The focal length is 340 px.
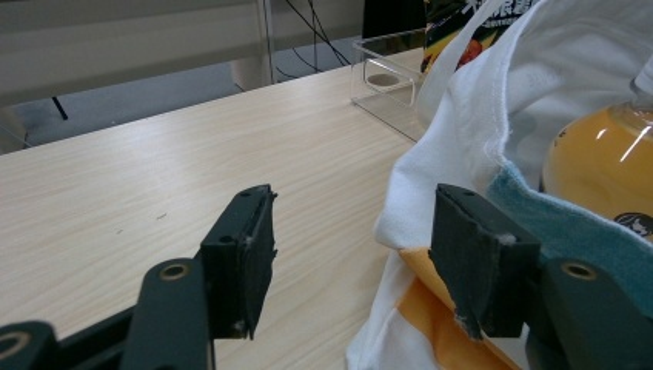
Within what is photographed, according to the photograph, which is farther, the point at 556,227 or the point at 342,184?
the point at 342,184

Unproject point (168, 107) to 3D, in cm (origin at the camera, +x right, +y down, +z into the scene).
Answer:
(-87.2, -43.2, 183.6)

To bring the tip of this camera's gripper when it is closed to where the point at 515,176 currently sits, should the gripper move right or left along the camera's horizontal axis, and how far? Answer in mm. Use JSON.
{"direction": "right", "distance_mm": 46}

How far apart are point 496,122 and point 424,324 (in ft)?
0.38

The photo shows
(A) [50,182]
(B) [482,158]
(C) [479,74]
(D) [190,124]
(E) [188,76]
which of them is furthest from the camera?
(E) [188,76]

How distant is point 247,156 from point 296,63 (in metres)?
1.84

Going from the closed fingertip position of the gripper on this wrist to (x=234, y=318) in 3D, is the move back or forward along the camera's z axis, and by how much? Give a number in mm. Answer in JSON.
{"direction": "back", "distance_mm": 40}

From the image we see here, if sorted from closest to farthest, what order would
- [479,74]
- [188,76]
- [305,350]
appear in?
[479,74] < [305,350] < [188,76]

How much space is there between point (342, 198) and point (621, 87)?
9.28 inches

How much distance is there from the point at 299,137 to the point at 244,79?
1701 millimetres

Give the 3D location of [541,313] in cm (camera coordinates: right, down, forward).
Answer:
(4.0, 2.4, 6.2)

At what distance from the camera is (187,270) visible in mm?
68

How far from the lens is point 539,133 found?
0.27m

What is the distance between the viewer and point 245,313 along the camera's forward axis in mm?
74

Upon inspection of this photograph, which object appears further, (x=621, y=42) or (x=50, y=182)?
(x=50, y=182)

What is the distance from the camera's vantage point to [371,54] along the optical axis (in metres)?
0.38

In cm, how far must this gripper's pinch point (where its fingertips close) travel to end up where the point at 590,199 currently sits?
8.7

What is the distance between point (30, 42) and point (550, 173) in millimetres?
1511

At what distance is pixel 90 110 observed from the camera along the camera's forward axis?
180.0 centimetres

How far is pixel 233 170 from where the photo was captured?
1.094ft

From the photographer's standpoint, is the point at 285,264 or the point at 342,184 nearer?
the point at 285,264

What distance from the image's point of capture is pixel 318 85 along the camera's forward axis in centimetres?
50.0

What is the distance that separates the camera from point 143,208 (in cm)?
29.0

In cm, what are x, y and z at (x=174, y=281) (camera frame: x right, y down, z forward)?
(-3.0, 1.9, 6.5)

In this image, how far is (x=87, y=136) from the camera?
15.22 inches

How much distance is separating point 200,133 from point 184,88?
6.101 ft

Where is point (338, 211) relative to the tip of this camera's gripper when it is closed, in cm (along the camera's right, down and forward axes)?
(0.0, 1.5, 17.2)
